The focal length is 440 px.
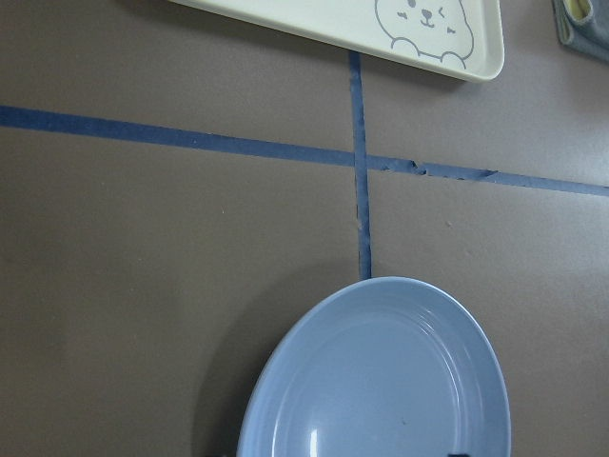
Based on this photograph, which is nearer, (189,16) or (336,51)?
(189,16)

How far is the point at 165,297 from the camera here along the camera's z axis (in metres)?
0.231

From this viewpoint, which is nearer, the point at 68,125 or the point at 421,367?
the point at 68,125

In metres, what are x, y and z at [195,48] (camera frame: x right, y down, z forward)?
(-0.063, -0.105, 0.254)

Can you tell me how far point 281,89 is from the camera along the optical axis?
27.9 cm

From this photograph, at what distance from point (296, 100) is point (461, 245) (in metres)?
0.168

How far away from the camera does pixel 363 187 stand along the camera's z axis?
30.2 centimetres

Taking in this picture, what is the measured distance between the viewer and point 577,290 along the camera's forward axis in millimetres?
407

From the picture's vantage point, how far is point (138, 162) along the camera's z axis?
9.13 inches

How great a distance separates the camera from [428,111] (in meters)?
0.340

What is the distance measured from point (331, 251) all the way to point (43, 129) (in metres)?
0.171

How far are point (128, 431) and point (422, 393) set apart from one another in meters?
0.186

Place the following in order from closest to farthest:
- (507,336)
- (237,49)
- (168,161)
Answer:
(168,161) → (237,49) → (507,336)

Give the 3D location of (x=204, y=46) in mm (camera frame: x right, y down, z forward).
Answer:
(-58, -107, 257)

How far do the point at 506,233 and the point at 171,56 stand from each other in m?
0.288

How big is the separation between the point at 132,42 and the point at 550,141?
0.368 meters

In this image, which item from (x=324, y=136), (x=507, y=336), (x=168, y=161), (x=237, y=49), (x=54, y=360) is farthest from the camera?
(x=507, y=336)

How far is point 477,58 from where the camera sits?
0.370m

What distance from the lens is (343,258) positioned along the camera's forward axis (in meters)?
0.287

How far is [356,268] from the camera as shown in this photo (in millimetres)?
292

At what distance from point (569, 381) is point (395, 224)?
0.229m

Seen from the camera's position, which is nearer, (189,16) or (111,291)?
(111,291)

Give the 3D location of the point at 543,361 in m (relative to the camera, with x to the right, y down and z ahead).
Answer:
(0.201, 0.110, 0.373)
